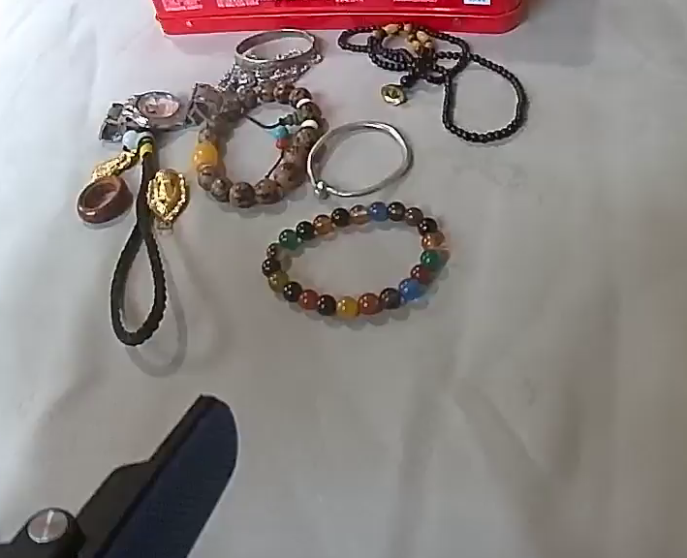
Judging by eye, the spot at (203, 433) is 10.3 cm from the camera.
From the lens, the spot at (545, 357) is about 19.7 cm away.
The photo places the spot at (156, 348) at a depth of 23.2 cm.
